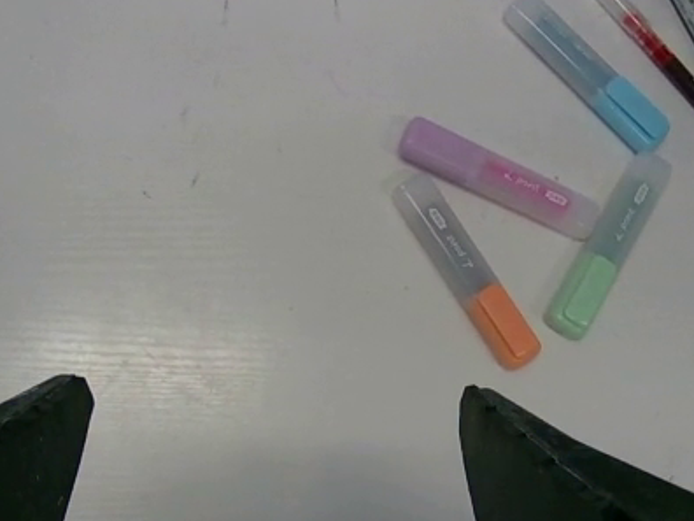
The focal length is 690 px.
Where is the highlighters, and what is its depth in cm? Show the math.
Location: (495, 178)
Edge pixels: (402, 134), (594, 227)
Apparent span = sqrt((594 - 402)^2 + (227 - 134)^2) = 213 px
Physical span ≈ 12.0 cm
Distance from the camera = focal length * physical span / apparent span = 690 * 12.0 / 213 = 38.9 cm
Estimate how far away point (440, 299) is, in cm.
37.5
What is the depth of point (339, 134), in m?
0.383
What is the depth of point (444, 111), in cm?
39.1
